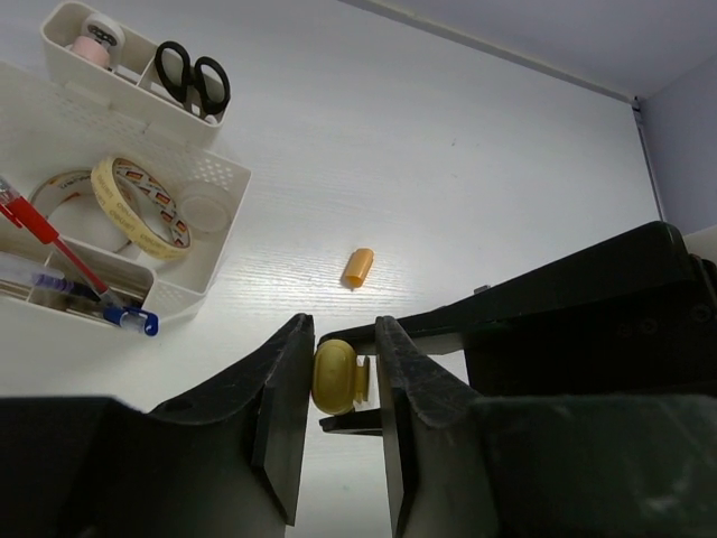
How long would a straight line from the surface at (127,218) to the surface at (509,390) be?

roughly 0.314 m

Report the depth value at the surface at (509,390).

roughly 0.178 m

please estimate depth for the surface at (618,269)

roughly 0.139 m

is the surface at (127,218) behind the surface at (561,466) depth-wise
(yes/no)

yes

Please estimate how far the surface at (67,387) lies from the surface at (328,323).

roughly 0.242 m

